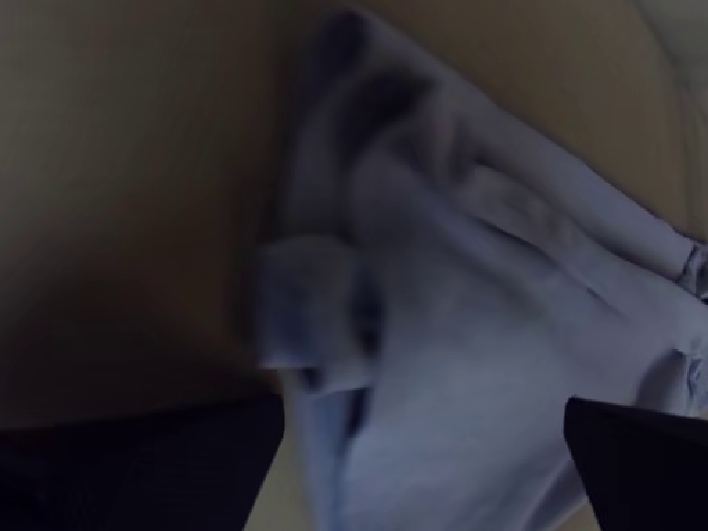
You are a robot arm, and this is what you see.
### i need the depth for the spot at (592, 363)
[inches] No need to be exact.
About 9 in

### i need the depth for the spot at (503, 248)
[inches] No need to be exact.
About 6 in

### i need the depth for the spot at (679, 154)
[inches] No need to be exact.
About 17 in

### i need the depth for the spot at (455, 336)
[inches] No need to be exact.
About 6 in

### i need the depth for the spot at (607, 505)
[inches] No need to be exact.
About 3 in

### i need the depth for the spot at (182, 88)
[inches] No need to be exact.
About 4 in

### What's the camera depth reading for the spot at (531, 35) in inches? No need to be exact.
About 8 in

